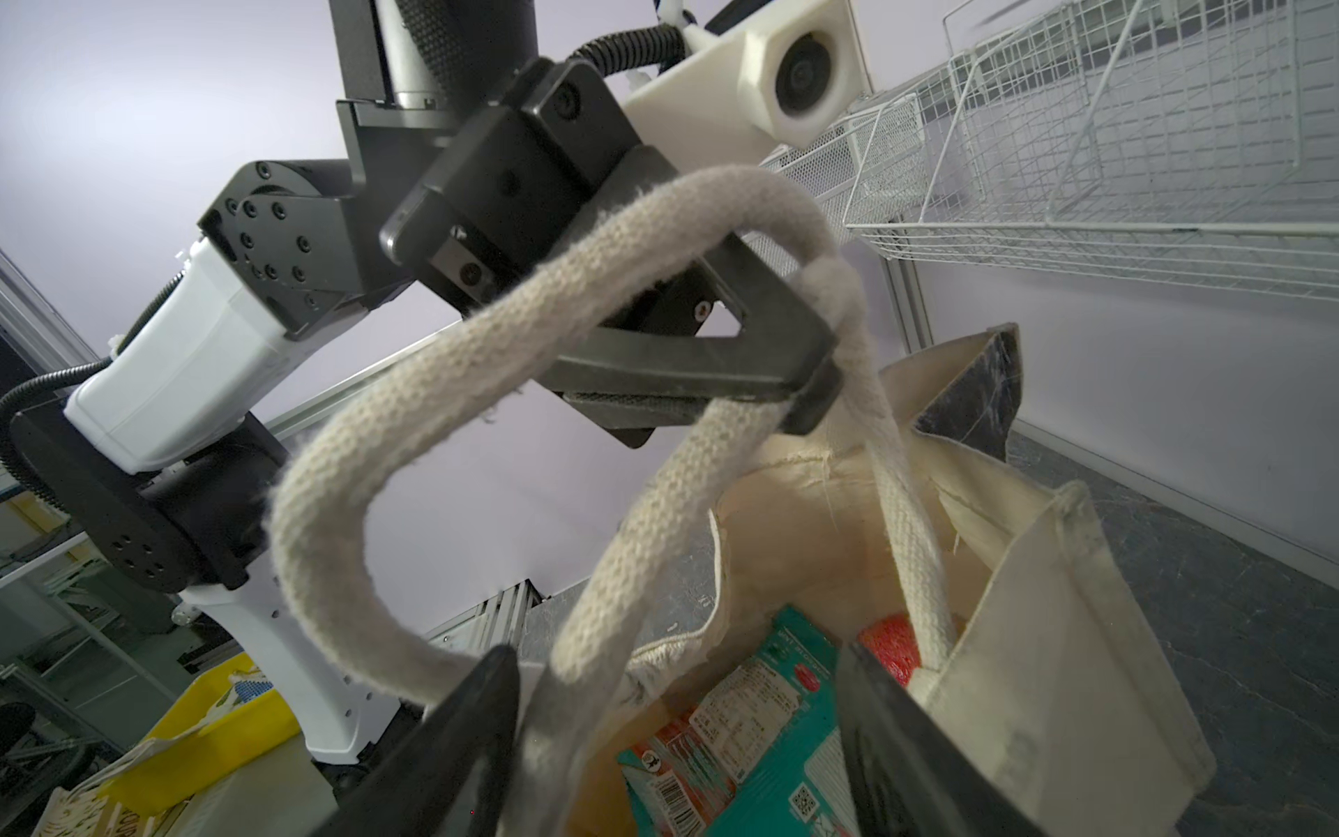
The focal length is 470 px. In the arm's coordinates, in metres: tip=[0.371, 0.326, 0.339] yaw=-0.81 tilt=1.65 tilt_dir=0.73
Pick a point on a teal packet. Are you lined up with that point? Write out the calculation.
Teal packet: pixel (724, 731)
Where the gripper would land if lowered vertically: (668, 672)
Error right in the image ≈ -0.059 m (measured parallel to the ground, though from here the point appears right of the landing spot)
Error up in the image ≈ 0.142 m (measured parallel to the ground, though from here the point appears below the landing spot)
Image right, in the arm's axes = (cos(yaw), sin(yaw)) = (cos(-0.81), sin(-0.81)) = (0.689, -0.724)
Image up, in the arm's axes = (-sin(yaw), cos(yaw)) = (0.724, 0.689)
Move = error right * image right + error up * image up = -0.059 * (0.689, -0.724) + 0.142 * (0.724, 0.689) = (0.062, 0.141) m
Goal = tip + move = (0.371, 0.326) + (0.062, 0.141) = (0.433, 0.467) m
Distance to move = sqrt(0.062^2 + 0.141^2) = 0.154 m
Lined up (within 0.02 m)? 0.154 >= 0.02, so no
